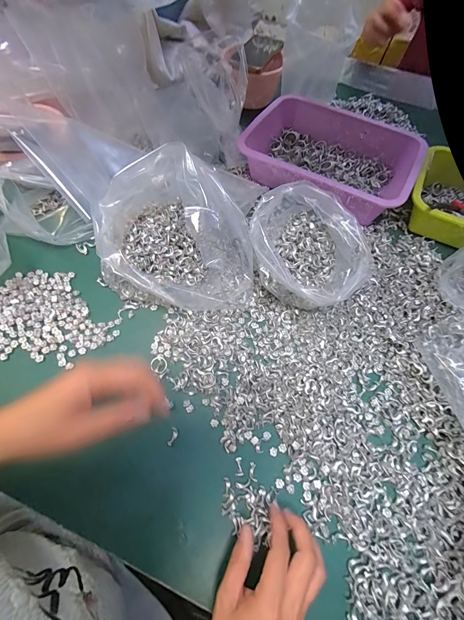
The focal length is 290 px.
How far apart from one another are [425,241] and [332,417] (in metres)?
0.36

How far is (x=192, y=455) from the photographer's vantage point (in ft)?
1.12

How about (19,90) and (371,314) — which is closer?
(371,314)

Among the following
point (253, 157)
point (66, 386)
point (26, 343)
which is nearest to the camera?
point (66, 386)

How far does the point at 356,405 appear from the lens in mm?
374

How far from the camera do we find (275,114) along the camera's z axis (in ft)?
1.89

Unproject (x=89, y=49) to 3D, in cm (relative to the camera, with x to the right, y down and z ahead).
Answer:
(-28.8, -52.6, 59.4)

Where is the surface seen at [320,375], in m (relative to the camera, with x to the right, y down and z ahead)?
(0.116, 0.086, 0.386)

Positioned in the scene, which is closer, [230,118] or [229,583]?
[229,583]

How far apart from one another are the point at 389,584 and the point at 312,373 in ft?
0.70

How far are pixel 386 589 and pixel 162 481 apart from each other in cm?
24.4

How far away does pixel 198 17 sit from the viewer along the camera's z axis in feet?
2.08

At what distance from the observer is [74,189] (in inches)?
18.05

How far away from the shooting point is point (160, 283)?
42.1cm

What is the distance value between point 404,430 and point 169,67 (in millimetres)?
808

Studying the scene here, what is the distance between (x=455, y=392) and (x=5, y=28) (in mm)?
987

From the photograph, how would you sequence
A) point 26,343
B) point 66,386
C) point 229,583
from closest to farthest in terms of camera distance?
point 66,386, point 229,583, point 26,343

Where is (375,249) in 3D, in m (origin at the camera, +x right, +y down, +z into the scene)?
(0.243, -0.102, 0.496)

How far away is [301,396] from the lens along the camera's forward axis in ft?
1.21

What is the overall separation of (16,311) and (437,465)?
1.900ft

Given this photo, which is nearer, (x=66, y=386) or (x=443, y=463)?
(x=66, y=386)

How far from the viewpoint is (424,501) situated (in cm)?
32.2

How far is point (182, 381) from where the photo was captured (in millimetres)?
379
